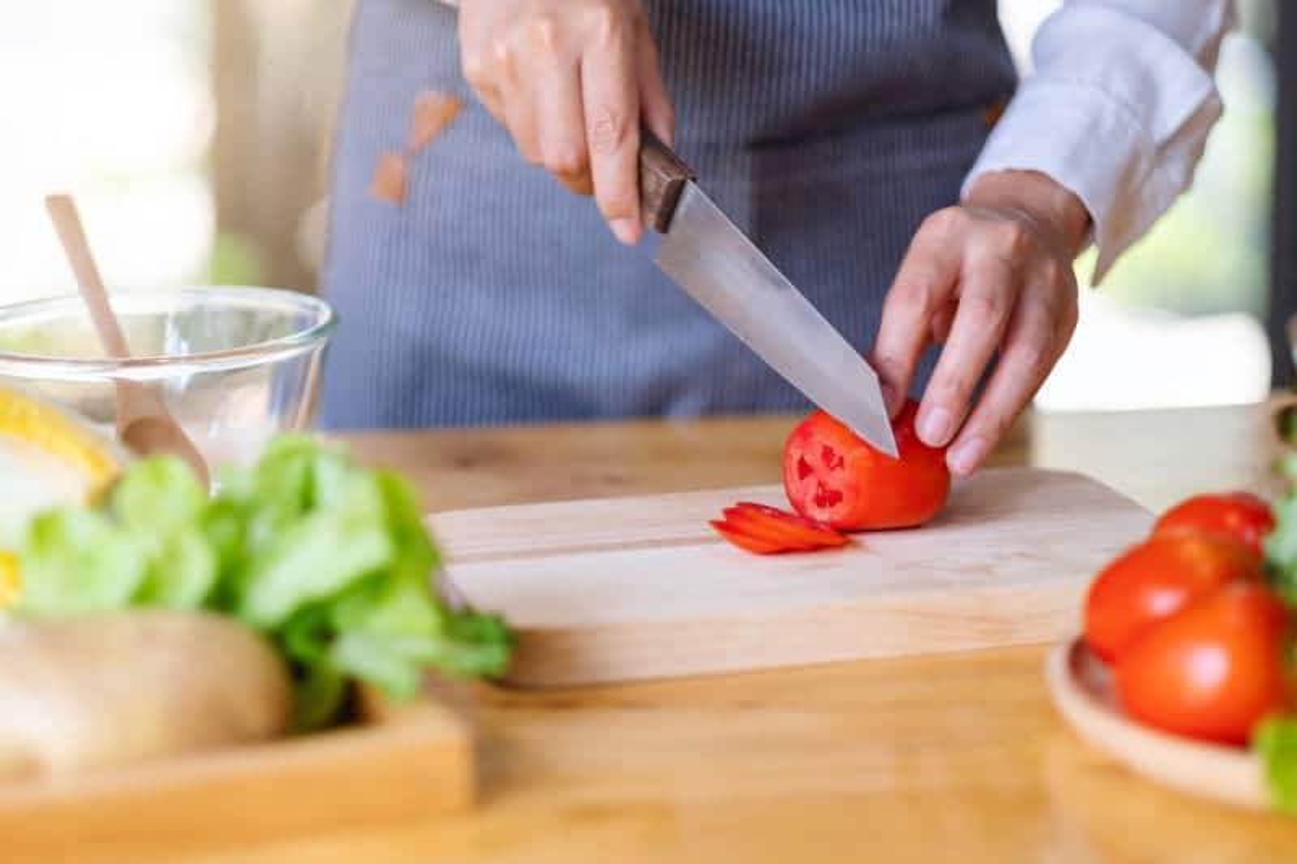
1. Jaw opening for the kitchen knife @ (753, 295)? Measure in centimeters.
3.9 centimeters.
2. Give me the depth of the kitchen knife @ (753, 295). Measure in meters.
1.333 meters.
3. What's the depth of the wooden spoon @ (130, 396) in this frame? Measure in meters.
1.260 meters.
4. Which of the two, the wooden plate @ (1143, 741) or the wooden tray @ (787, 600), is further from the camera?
The wooden tray.
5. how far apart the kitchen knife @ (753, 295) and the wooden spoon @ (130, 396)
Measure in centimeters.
33.1 centimeters.
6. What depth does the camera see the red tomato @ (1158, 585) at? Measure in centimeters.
104.3 centimeters.
